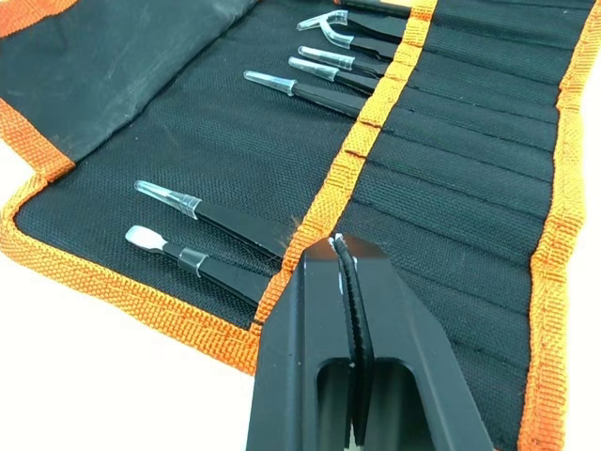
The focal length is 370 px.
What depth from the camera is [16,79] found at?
0.14 metres

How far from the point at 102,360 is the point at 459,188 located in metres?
0.12

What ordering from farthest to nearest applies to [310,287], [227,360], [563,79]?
[563,79] → [227,360] → [310,287]

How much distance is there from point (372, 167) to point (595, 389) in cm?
8.3

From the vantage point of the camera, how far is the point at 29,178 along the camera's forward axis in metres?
0.12

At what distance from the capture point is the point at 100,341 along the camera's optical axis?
0.10 meters

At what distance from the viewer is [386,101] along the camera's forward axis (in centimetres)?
14.4

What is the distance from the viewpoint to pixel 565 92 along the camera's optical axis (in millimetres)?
143

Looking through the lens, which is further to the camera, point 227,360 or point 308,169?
point 308,169

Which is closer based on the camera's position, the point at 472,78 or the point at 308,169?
the point at 308,169

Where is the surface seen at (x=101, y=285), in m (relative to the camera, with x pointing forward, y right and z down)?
(0.106, -0.056, 0.018)

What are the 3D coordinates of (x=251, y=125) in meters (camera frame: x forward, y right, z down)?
(0.140, -0.018, -0.037)

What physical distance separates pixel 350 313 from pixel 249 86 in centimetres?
11.9

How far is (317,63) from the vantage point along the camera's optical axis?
164 millimetres

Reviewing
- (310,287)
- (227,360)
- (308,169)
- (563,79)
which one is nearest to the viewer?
(310,287)

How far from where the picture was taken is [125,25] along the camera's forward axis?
6.26 inches

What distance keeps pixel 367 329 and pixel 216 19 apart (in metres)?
0.17

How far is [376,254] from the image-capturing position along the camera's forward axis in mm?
82

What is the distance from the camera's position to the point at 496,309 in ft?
0.32

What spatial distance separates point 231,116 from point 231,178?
0.03 meters

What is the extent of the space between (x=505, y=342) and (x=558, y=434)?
0.068ft

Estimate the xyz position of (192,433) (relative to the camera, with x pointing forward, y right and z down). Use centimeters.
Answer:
(8.6, -2.5, 4.9)

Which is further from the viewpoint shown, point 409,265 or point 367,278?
point 409,265
